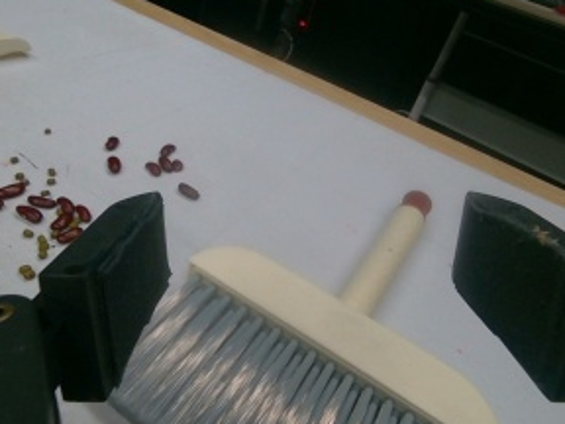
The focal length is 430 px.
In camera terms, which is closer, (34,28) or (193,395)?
(193,395)

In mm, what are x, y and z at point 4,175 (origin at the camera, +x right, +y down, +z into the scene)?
(-171, -22, 259)

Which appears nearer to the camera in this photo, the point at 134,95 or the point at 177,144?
the point at 177,144

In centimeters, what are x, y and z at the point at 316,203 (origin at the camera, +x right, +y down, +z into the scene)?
(2.5, -0.7, 31.7)

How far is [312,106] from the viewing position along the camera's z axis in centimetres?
44.6

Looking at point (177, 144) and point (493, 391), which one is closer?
point (493, 391)

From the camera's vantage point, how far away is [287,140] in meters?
0.378

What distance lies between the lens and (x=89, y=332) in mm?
66

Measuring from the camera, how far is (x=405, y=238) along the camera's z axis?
11.93 inches

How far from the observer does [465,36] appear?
1501 mm

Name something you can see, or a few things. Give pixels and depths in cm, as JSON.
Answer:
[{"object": "brush", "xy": [324, 354], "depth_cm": 20.3}]

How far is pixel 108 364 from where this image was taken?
0.230 feet

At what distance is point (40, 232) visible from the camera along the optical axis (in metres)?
0.231

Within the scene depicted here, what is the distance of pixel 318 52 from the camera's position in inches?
77.09

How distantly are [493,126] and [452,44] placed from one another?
34.0 cm

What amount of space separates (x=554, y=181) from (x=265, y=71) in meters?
1.476

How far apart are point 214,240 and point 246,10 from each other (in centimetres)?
154.5

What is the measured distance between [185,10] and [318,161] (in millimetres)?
1275
